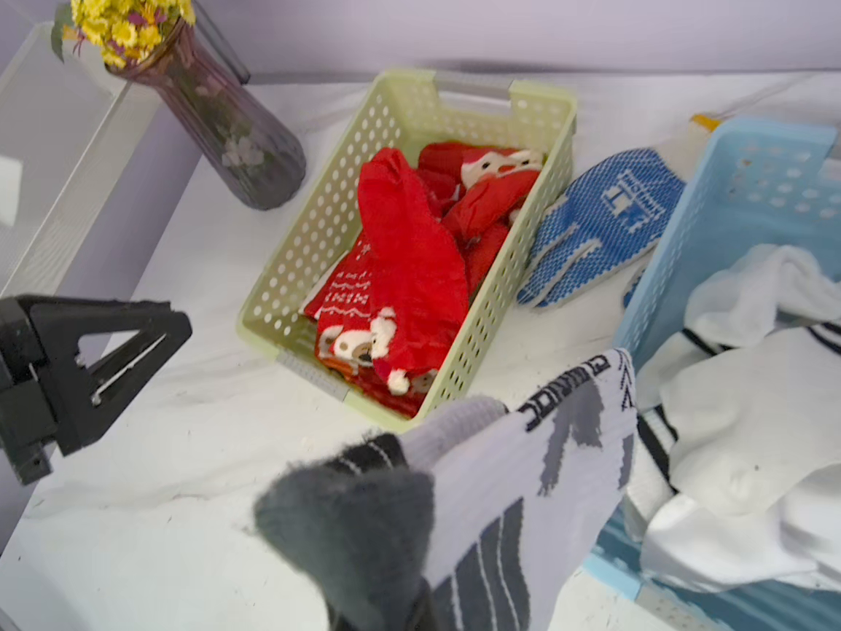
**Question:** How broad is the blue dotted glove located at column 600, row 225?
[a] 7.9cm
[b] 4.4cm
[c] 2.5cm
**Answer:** a

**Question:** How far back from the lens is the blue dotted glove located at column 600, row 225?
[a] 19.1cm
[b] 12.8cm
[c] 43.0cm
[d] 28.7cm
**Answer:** c

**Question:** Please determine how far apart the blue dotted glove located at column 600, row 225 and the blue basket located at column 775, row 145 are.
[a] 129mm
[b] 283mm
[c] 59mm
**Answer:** a

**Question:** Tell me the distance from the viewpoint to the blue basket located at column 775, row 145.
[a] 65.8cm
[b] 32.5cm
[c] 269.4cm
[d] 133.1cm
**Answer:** b

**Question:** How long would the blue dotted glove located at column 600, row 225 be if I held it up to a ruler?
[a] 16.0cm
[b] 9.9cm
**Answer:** a

